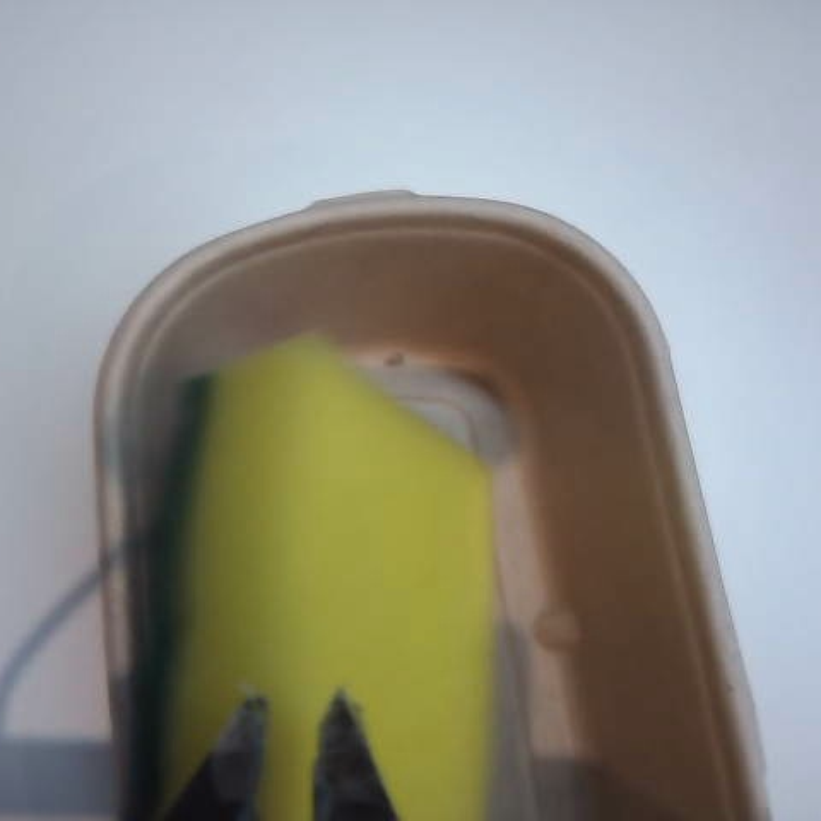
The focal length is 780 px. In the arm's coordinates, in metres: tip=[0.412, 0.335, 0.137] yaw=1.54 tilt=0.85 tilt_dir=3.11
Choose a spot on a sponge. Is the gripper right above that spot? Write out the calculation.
Sponge: at (329, 567)
Where the gripper would land: (312, 693)
Offset right in the image ~ 0.001 m
Offset up in the image ~ 0.022 m
Image right, in the arm's axes = (cos(yaw), sin(yaw)) = (cos(1.54), sin(1.54)) = (0.031, 1.000)
Image up, in the arm's axes = (-sin(yaw), cos(yaw)) = (-1.000, 0.031)
Move = offset right * image right + offset up * image up = 0.001 * (0.031, 1.000) + 0.022 * (-1.000, 0.031) = (-0.022, 0.002) m
New position = tip + move = (0.412, 0.335) + (-0.022, 0.002) = (0.390, 0.337) m
Length of the move = sqrt((-0.022)**2 + 0.002**2) = 0.022 m
Lined up (within 0.02 m)? 0.022 >= 0.02, so no
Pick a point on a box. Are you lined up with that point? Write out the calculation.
Box: at (631, 445)
Where the gripper would land: (312, 693)
Offset right in the image ~ 0.062 m
Offset up in the image ~ 0.050 m
Image right, in the arm's axes = (cos(yaw), sin(yaw)) = (cos(1.54), sin(1.54)) = (0.031, 1.000)
Image up, in the arm's axes = (-sin(yaw), cos(yaw)) = (-1.000, 0.031)
Move = offset right * image right + offset up * image up = 0.062 * (0.031, 1.000) + 0.050 * (-1.000, 0.031) = (-0.048, 0.064) m
New position = tip + move = (0.412, 0.335) + (-0.048, 0.064) = (0.364, 0.399) m
Length of the move = sqrt((-0.048)**2 + 0.064**2) = 0.080 m
Lined up (within 0.02 m)? 0.080 >= 0.02, so no
